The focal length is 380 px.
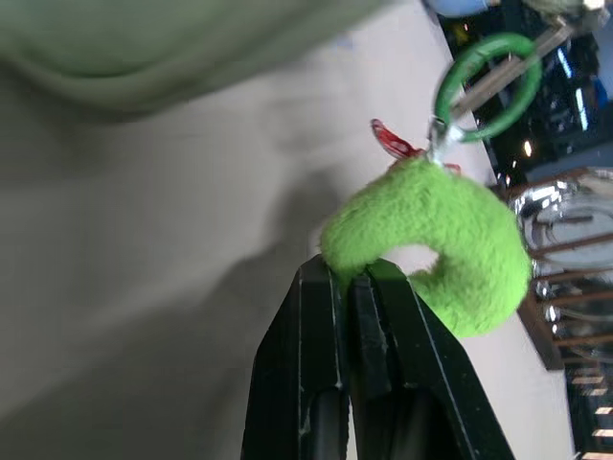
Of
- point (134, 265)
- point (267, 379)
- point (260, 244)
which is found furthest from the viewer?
point (260, 244)

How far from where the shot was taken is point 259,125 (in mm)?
136

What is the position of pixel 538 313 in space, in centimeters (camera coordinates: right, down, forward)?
(24.9, 8.9, 39.3)

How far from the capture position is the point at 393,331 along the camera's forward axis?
6.5 centimetres

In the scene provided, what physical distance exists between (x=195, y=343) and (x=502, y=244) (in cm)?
7.5

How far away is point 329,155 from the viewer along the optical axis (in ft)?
0.56

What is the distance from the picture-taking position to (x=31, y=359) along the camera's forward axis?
2.63 inches

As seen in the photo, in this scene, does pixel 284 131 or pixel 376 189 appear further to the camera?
pixel 284 131

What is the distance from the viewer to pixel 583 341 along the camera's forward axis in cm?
41.2

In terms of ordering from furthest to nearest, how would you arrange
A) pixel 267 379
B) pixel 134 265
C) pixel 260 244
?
pixel 260 244 > pixel 134 265 > pixel 267 379

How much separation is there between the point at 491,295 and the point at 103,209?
0.09 meters

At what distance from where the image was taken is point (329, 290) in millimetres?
75

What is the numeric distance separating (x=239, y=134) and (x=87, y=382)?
84mm

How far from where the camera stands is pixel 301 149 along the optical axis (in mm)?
154

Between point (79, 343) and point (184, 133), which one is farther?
point (184, 133)

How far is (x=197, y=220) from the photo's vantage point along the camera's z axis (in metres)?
0.10

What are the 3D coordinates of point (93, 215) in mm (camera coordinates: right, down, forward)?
(-45, -3, 81)

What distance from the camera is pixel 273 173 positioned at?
135 mm

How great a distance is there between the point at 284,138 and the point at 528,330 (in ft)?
1.31

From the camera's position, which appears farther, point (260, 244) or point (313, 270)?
point (260, 244)

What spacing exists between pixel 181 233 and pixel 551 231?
0.42 m

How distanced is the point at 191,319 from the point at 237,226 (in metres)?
0.03

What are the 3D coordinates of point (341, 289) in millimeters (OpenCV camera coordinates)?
(9, 13, 82)
